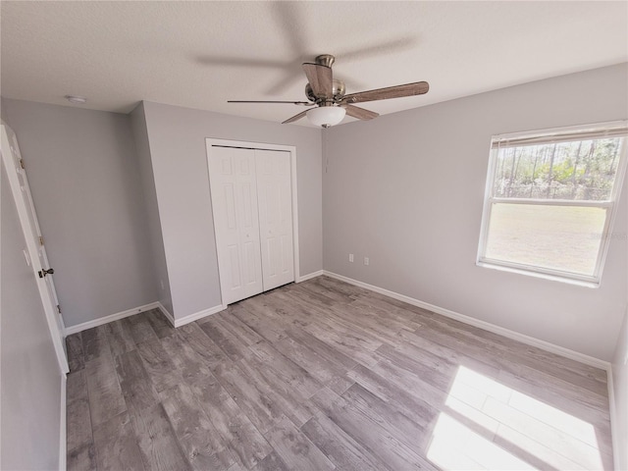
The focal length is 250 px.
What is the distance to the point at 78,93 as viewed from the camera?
2197 mm

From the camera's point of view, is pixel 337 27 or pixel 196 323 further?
pixel 196 323

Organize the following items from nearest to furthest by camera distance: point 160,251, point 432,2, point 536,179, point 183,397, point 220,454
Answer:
point 432,2, point 220,454, point 183,397, point 536,179, point 160,251

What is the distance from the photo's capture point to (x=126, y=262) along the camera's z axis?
3.08 m

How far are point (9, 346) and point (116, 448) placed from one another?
992 mm

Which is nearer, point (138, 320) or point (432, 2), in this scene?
point (432, 2)

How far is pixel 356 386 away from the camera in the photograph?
2.02 meters

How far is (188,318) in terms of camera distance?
2.96 metres

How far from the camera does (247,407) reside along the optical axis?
72.6 inches

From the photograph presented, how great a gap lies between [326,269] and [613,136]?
11.6ft

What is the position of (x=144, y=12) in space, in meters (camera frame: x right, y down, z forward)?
(-0.82, -1.08, 1.21)

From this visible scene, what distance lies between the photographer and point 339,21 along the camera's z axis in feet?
4.31

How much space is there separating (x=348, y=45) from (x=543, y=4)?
96 cm

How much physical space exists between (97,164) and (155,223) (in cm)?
89

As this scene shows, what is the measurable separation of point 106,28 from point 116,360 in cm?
259

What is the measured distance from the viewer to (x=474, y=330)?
272 cm

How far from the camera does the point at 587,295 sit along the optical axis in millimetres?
2133

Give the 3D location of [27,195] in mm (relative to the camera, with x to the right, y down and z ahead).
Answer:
(-2636, -366, 2322)

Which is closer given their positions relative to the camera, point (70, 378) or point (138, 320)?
point (70, 378)

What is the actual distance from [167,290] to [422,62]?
3.30 metres

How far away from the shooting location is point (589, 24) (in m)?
1.39

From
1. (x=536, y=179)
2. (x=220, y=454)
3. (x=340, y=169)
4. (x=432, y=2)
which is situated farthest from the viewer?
(x=340, y=169)

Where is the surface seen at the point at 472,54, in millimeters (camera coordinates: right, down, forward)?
(1066, -1218, 1695)
